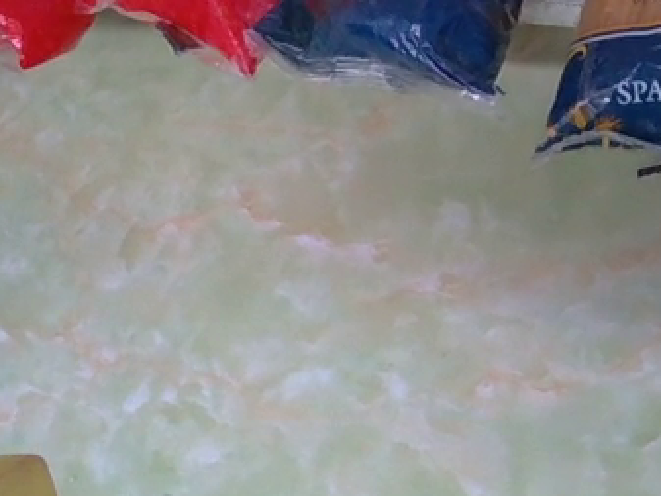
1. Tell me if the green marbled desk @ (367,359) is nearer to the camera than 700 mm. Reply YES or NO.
YES.
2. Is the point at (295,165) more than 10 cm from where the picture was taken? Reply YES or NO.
YES.
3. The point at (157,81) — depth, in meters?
The point at (157,81) sits about 0.366 m away.
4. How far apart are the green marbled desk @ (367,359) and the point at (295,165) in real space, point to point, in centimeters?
Approximately 8.9 cm.
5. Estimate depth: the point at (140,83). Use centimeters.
I'd estimate 36.9 cm.
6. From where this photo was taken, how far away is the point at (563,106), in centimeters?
I'd say 19.8 cm.
